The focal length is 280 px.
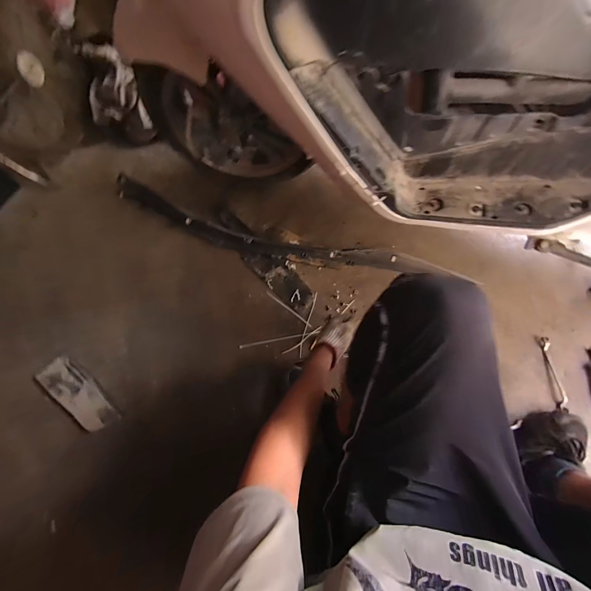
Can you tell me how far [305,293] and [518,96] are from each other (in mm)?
578

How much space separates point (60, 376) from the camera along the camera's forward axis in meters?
0.689

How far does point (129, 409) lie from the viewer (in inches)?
28.05

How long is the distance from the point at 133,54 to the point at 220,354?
2.257 ft

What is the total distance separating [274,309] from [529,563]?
0.634 m

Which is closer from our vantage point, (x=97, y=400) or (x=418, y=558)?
(x=418, y=558)

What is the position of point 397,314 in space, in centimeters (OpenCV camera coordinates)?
(12.7, 2.4, 34.6)

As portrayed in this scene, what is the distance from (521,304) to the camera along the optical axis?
823mm

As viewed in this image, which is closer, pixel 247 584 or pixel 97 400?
pixel 247 584

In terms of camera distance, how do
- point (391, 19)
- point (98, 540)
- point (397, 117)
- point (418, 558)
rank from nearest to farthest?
point (418, 558), point (391, 19), point (397, 117), point (98, 540)

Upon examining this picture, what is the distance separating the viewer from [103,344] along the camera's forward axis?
759 millimetres

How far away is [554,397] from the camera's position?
0.726m

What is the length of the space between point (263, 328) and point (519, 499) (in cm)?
58.6

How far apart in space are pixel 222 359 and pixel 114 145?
93.3cm

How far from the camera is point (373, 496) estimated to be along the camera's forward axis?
0.334m

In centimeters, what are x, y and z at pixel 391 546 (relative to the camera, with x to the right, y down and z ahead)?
(9.7, 25.4, 28.2)

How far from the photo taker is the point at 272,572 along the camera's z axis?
23.6cm

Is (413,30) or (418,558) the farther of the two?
(413,30)

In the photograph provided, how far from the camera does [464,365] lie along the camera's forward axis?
31.9cm

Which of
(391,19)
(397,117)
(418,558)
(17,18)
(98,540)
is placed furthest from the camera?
(17,18)

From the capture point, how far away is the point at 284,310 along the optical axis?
784 millimetres

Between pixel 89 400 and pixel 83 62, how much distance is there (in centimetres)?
110.1

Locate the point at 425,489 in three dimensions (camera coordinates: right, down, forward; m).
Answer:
(0.153, 0.227, 0.326)
